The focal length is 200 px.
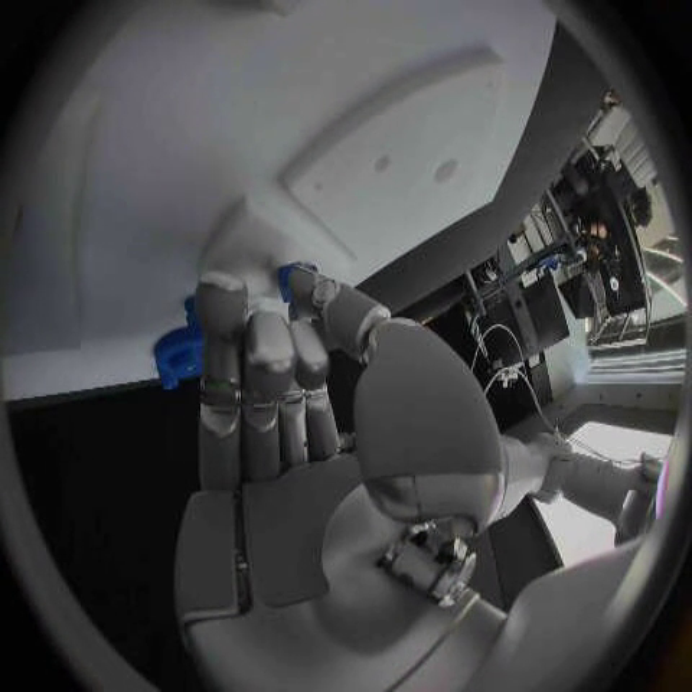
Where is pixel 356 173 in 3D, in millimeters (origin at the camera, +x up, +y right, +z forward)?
(64, 8, 77)

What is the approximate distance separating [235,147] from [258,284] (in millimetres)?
77

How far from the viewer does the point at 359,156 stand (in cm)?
6.8

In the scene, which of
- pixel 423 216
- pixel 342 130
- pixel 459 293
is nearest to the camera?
pixel 342 130

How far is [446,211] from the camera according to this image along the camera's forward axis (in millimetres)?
140

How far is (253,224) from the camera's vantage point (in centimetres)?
7.7

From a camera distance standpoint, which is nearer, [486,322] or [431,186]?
[431,186]

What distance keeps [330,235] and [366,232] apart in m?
0.027

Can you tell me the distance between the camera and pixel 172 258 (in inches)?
2.81

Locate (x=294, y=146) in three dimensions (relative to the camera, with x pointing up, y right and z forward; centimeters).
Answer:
(6.4, -1.8, 6.0)

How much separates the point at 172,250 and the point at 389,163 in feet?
0.361

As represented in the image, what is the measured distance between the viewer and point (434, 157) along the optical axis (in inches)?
3.14

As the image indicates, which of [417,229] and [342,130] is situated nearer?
[342,130]

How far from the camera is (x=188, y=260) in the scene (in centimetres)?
7.9

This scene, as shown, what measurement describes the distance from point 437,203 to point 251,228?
133 millimetres

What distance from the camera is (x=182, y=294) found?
95 mm

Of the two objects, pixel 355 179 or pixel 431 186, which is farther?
pixel 431 186

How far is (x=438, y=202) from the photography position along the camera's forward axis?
123 millimetres

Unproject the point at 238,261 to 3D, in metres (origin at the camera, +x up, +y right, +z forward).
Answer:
(0.037, -0.055, 0.093)

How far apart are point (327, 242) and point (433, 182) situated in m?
0.077

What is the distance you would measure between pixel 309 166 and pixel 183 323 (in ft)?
0.417

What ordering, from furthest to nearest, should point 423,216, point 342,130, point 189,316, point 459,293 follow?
1. point 459,293
2. point 423,216
3. point 189,316
4. point 342,130

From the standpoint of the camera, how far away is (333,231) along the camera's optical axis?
0.355ft
